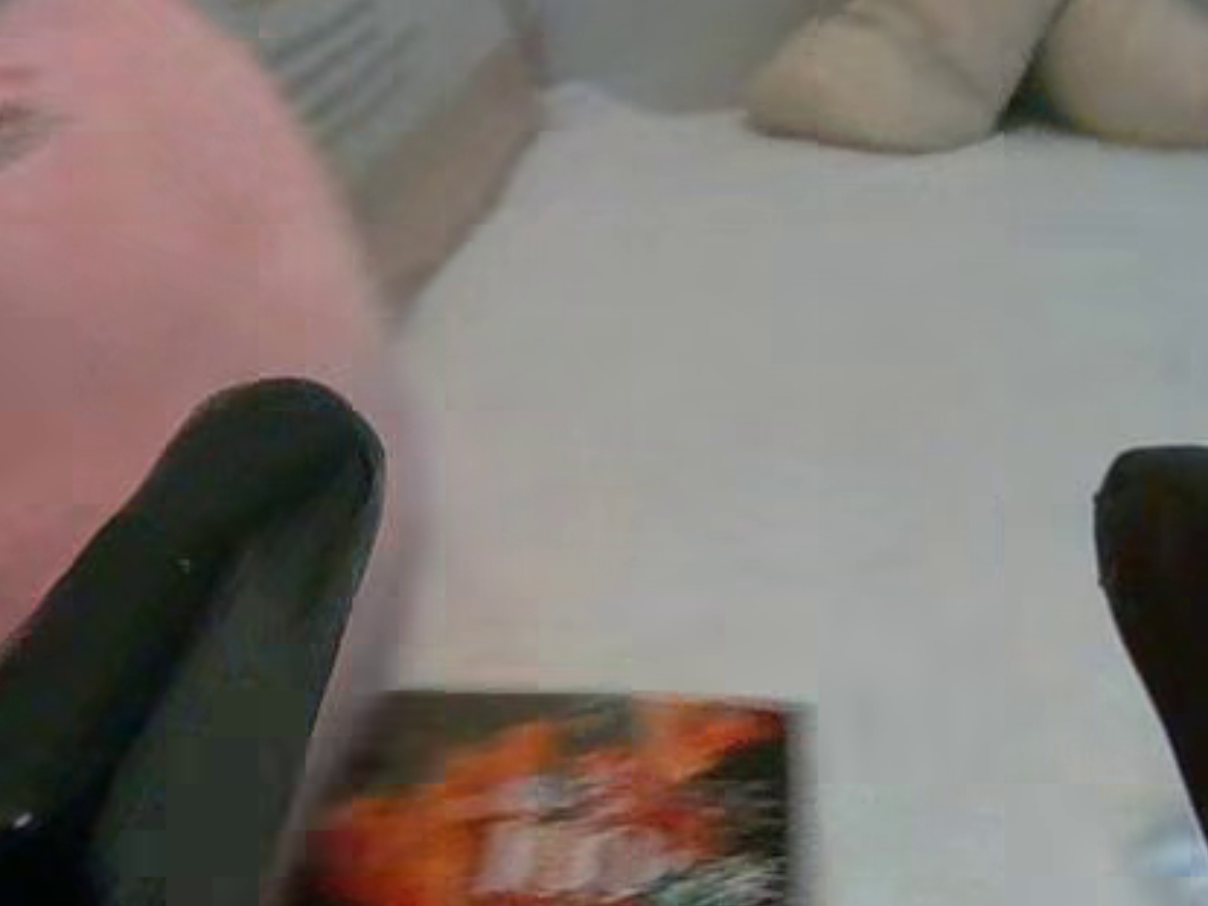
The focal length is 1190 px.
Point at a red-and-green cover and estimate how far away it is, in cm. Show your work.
Pixel: (531, 892)
Endpoints: (298, 876), (793, 876)
Size in the image = 793 - 298 = 495 px
True size ≈ 14.0 cm
Distance = focal length × true size / size in the image = 1190 × 14.0 / 495 = 33.7 cm
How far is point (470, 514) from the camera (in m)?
0.518
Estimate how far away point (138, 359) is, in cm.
24.9
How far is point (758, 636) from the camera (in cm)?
43.7
